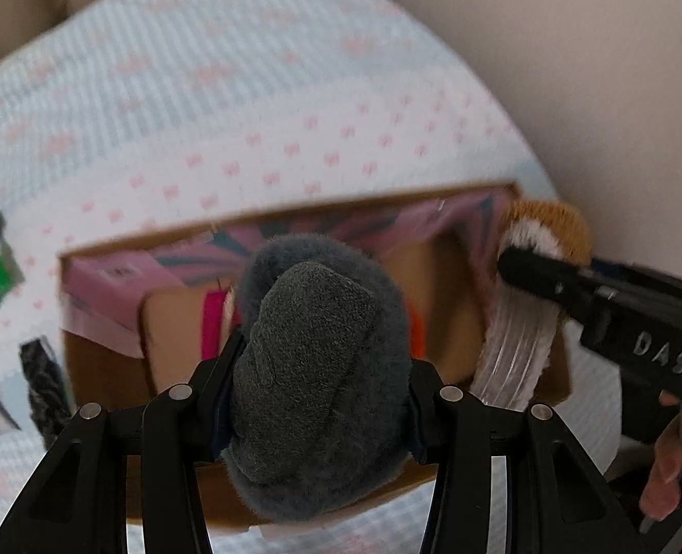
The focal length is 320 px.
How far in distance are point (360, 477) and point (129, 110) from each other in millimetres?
375

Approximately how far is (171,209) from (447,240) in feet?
0.819

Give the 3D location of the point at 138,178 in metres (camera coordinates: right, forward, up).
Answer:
(-0.190, 0.246, 0.091)

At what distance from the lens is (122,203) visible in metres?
0.239

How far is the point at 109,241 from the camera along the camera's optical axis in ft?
0.473

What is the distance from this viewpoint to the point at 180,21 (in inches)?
10.62

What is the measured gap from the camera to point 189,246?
0.167 m

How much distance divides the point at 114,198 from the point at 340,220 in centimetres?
22.3

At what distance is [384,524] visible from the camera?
0.730 feet

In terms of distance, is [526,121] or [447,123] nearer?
[447,123]

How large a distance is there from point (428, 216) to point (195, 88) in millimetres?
275

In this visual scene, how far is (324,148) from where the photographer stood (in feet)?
0.941

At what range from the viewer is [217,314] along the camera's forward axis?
0.180 m

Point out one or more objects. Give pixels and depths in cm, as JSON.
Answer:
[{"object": "grey fuzzy slipper", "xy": [317, 376], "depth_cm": 7.6}]

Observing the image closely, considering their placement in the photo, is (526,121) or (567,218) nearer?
(567,218)

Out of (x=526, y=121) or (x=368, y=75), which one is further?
(x=526, y=121)

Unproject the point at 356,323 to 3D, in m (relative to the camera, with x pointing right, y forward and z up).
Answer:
(0.004, 0.080, -0.012)

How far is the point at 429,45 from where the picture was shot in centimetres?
35.9
